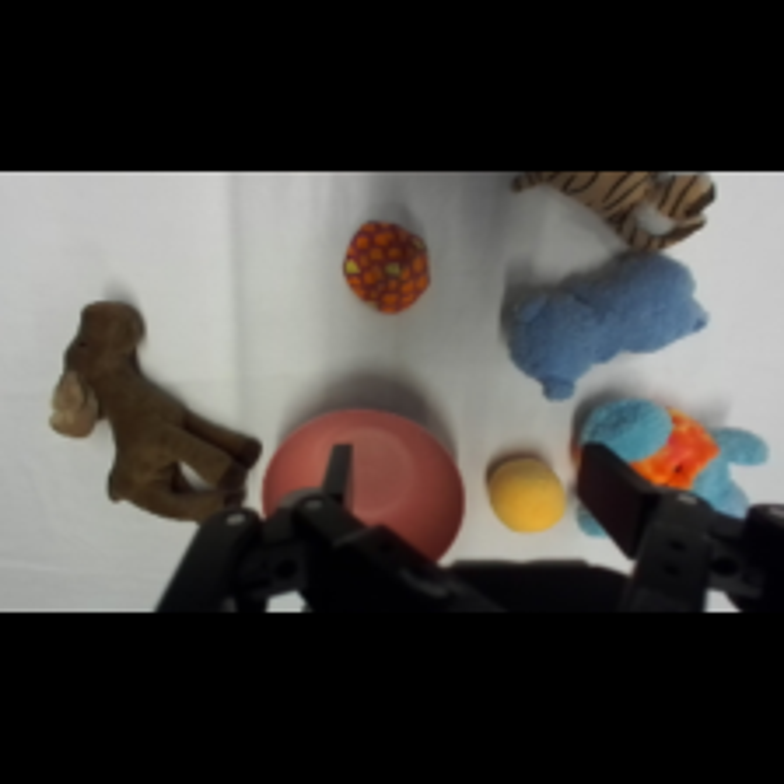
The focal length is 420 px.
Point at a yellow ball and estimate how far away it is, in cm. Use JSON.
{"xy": [526, 495], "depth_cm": 37.3}
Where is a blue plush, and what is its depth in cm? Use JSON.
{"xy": [642, 302], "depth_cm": 32.1}
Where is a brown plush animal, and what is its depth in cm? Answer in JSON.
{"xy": [652, 211], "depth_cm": 30.2}
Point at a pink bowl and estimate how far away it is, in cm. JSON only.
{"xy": [407, 484], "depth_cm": 42.3}
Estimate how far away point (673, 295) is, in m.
0.319
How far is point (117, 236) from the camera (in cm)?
35.8
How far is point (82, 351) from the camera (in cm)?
34.2
